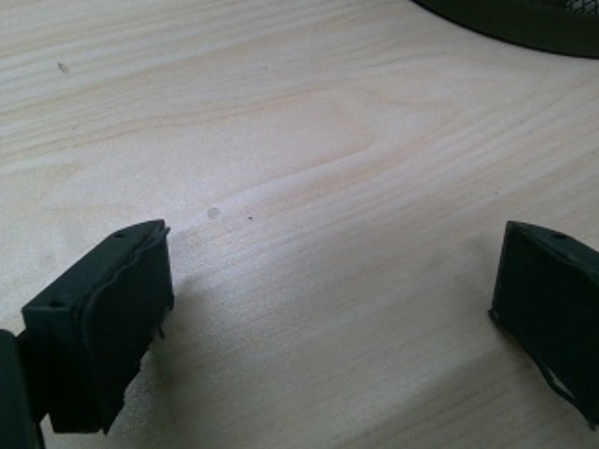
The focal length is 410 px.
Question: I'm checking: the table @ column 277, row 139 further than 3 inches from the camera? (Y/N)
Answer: Y

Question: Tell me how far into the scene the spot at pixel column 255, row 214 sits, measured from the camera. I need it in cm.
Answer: The depth is 11.8 centimetres.

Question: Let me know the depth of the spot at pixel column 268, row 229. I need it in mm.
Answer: It's 115 millimetres away.

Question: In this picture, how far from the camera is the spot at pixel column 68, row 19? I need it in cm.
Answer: The depth is 15.6 centimetres.

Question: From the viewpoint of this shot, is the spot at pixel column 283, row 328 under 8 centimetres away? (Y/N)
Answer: N

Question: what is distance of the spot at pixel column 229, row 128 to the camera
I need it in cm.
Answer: The spot at pixel column 229, row 128 sits about 13.2 centimetres away.

